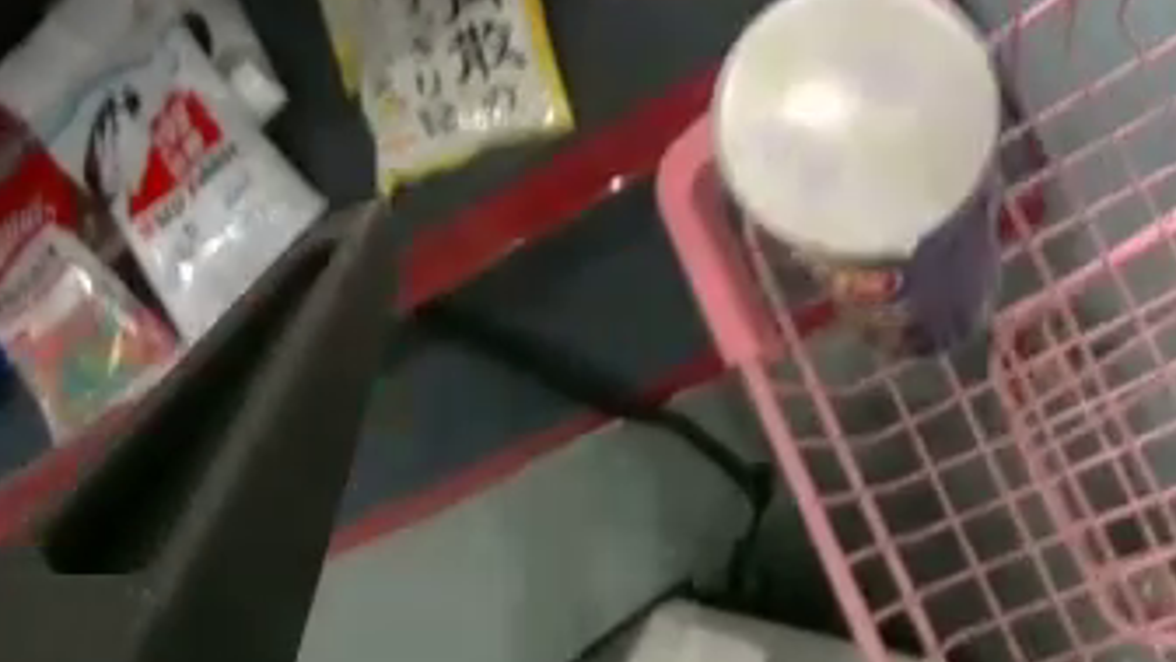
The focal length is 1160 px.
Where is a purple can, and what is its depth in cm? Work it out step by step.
Location: (862, 141)
Edges: (719, 164), (992, 164)
Size in the image = 992 - 719 = 273 px
Actual size ≈ 6.6 cm
Depth = focal length * actual size / size in the image = 1160 * 6.6 / 273 = 28.0 cm
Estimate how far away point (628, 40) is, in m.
0.650
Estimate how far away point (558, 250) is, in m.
1.124
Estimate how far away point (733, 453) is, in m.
1.122
